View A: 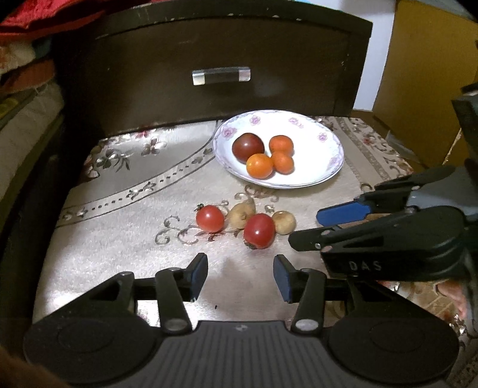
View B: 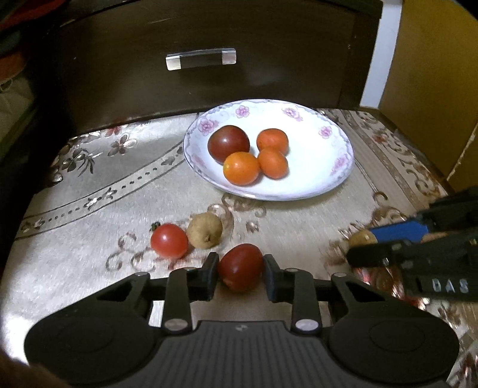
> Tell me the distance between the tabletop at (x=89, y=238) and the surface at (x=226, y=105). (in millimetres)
~228 millimeters
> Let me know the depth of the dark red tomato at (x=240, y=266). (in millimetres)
~134 millimeters
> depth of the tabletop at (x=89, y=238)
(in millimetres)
~178 millimeters
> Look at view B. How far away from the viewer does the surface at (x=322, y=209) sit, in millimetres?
~205 millimeters
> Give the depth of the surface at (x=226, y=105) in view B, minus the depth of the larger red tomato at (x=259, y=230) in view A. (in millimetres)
60 millimeters
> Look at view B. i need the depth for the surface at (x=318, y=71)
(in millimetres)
~281 millimeters
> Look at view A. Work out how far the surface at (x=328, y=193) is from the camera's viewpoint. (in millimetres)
~276 millimeters
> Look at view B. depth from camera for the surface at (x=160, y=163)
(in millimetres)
~249 millimeters
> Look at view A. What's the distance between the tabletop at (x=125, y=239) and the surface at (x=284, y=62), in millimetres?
~356 millimeters
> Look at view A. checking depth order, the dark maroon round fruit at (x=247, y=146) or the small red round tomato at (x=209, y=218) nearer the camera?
the small red round tomato
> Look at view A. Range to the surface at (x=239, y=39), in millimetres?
~270 millimeters
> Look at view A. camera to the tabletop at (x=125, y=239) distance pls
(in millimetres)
~227 millimeters
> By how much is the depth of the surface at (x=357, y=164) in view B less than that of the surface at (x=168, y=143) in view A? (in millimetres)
91 millimeters
